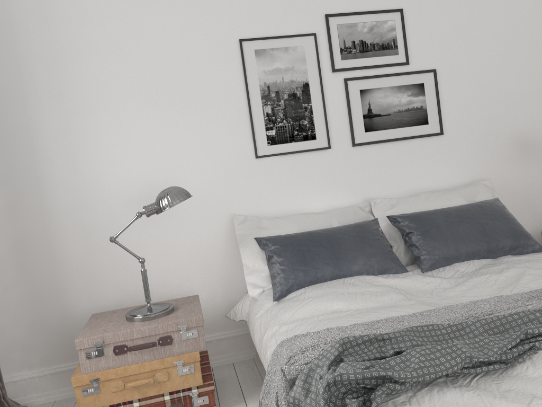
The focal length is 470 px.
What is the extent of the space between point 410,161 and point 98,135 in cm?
219

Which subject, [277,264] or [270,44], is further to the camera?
[270,44]

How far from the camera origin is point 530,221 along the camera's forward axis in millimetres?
3681

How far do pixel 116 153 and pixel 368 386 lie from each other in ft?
7.46

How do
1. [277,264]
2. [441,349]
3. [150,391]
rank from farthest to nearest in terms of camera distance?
1. [277,264]
2. [150,391]
3. [441,349]

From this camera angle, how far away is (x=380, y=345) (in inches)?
65.0

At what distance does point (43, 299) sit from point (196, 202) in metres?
1.15

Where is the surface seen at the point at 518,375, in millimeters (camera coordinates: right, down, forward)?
(785, 544, 1486)

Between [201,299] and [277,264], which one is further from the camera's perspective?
[201,299]

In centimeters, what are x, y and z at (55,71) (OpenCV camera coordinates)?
(-136, -83, 297)

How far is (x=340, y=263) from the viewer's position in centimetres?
267

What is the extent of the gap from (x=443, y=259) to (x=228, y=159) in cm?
152

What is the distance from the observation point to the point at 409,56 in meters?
3.44

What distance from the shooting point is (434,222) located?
9.58 ft

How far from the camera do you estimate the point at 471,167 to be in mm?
3566

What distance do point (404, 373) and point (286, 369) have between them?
0.45 metres

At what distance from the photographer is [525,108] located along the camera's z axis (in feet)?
11.9

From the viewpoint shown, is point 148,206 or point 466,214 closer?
point 148,206

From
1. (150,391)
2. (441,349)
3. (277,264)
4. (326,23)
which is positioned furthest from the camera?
(326,23)

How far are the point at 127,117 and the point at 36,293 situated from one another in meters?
1.27

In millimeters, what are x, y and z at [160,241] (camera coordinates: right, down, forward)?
(-739, 256, 3129)

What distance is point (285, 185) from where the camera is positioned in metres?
3.28

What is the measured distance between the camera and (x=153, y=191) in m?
3.11
